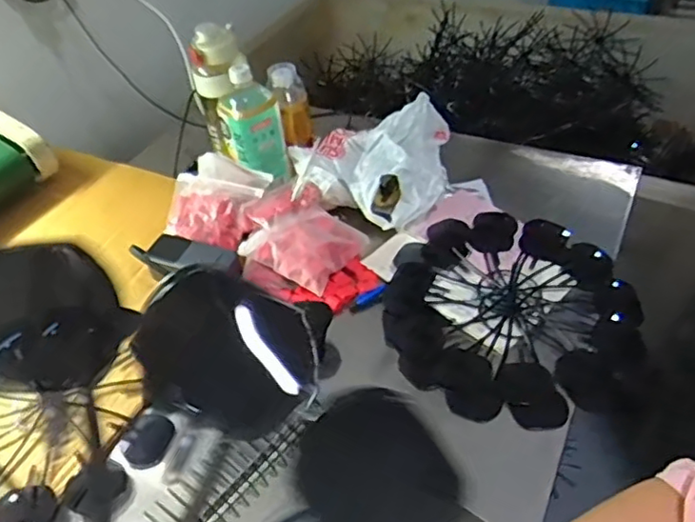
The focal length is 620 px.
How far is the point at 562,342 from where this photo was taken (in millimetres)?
769

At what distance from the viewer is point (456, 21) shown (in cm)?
168.3

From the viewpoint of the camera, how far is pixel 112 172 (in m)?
1.053

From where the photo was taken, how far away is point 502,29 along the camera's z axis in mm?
1762

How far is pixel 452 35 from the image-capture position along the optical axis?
5.442ft

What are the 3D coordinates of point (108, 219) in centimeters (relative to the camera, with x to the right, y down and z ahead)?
(-37.5, -6.5, 97.4)

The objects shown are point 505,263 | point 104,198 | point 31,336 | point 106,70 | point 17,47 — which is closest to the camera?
point 31,336

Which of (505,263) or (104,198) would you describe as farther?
(104,198)

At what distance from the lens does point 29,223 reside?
100.7 cm

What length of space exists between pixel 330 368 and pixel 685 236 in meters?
0.774

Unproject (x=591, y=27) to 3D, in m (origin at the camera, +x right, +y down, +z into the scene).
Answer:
(0.654, -0.626, 1.666)

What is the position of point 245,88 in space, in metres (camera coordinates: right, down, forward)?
(-0.150, -0.253, 0.908)

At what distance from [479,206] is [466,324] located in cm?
26.0

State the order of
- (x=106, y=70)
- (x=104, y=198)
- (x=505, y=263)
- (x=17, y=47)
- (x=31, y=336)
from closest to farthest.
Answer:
(x=31, y=336), (x=505, y=263), (x=104, y=198), (x=17, y=47), (x=106, y=70)

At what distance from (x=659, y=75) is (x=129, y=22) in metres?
1.385

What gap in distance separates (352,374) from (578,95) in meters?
0.979

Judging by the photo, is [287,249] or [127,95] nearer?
[287,249]

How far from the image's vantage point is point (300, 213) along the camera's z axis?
89.7 cm

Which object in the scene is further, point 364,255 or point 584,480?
point 584,480

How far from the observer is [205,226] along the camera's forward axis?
897 millimetres

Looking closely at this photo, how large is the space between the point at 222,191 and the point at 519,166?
1.682 ft

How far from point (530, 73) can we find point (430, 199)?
0.983 metres

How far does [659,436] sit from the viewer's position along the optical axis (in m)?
1.387
